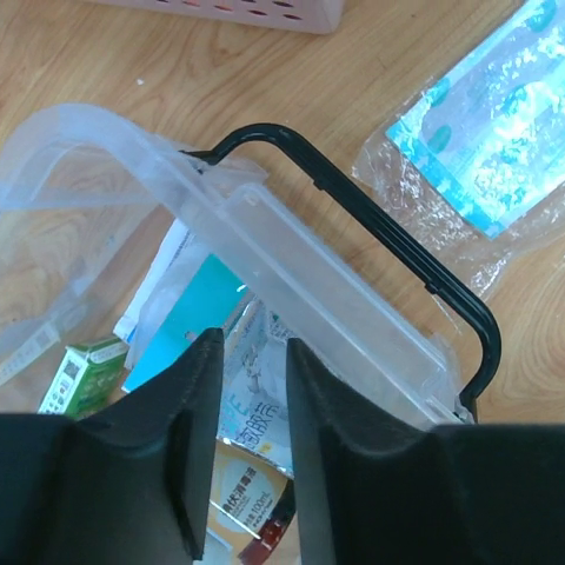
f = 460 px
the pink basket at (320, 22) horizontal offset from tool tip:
right 2.4cm
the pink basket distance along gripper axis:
11.5cm
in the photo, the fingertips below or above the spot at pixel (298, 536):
above
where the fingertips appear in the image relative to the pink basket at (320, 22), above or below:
below
